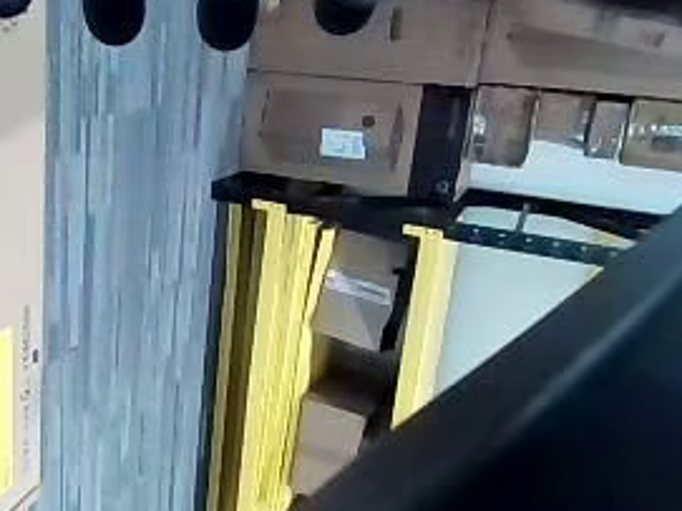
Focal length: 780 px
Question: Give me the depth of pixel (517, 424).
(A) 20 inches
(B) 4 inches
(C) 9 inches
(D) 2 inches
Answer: (B) 4 inches

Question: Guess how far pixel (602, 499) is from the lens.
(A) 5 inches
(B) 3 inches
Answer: (A) 5 inches

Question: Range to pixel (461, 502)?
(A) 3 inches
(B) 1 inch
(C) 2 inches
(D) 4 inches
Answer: (D) 4 inches

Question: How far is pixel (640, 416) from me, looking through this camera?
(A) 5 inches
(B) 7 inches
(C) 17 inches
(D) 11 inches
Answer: (A) 5 inches

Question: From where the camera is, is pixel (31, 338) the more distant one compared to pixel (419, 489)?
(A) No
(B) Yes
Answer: (B) Yes

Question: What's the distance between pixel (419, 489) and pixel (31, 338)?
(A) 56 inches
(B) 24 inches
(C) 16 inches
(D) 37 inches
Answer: (C) 16 inches

